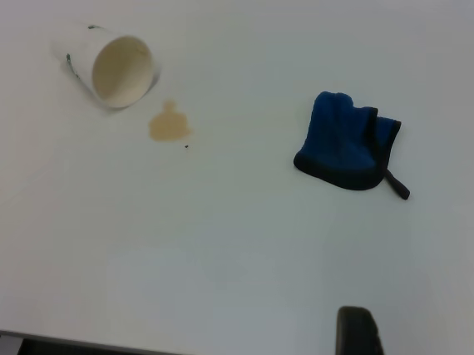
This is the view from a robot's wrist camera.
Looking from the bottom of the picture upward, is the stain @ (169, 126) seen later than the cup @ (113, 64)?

No.

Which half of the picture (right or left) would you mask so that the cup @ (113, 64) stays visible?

Right.

